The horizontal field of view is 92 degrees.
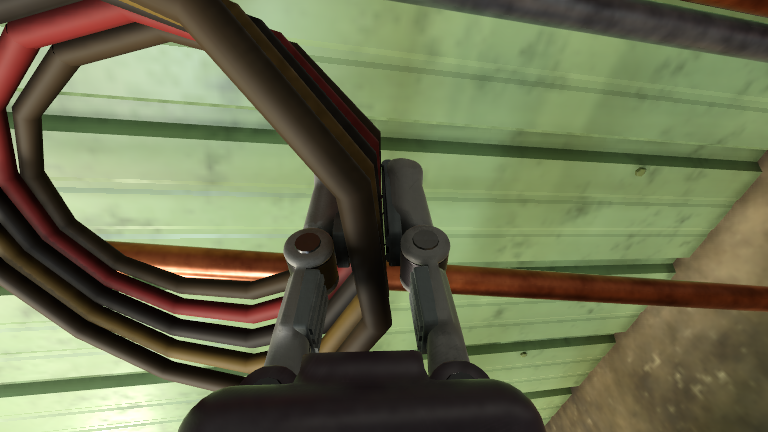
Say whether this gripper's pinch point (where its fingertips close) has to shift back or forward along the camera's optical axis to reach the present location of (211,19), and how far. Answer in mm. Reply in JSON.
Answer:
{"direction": "back", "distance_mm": 52}

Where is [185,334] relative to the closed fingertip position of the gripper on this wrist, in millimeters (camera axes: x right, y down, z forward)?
(-95, 65, 66)

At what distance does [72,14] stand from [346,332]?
123 mm

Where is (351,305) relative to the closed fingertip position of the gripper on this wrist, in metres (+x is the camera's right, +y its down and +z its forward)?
(-0.006, 0.035, 0.002)

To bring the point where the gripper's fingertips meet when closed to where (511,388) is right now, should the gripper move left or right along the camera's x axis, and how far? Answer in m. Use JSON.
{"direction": "right", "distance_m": 0.025}

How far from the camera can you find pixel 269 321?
0.722 metres

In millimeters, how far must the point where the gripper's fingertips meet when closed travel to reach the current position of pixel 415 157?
453

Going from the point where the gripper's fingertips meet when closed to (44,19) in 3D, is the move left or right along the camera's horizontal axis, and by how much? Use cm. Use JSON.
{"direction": "left", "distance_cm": 9.3}

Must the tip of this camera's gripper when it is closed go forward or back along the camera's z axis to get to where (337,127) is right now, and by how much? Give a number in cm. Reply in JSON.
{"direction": "back", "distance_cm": 3.4}

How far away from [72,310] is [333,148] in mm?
193

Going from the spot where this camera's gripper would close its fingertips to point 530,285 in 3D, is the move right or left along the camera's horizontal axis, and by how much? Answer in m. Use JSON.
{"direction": "right", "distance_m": 0.182}

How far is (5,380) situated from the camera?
26.75 inches

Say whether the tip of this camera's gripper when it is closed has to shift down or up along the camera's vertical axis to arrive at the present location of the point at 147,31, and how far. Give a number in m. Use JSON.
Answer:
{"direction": "up", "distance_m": 0.048}

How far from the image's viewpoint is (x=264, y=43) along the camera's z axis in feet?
0.258

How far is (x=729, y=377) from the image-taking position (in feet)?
2.587

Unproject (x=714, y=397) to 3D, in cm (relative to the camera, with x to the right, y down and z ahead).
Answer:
(72.8, 40.0, 81.6)

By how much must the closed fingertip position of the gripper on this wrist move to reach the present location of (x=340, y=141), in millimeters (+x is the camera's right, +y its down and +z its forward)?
(-5, -12, -34)

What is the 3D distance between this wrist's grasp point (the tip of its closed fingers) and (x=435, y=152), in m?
0.462

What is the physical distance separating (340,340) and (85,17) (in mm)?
123

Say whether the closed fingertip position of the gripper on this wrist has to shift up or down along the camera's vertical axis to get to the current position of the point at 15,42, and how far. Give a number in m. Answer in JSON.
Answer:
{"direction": "up", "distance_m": 0.048}
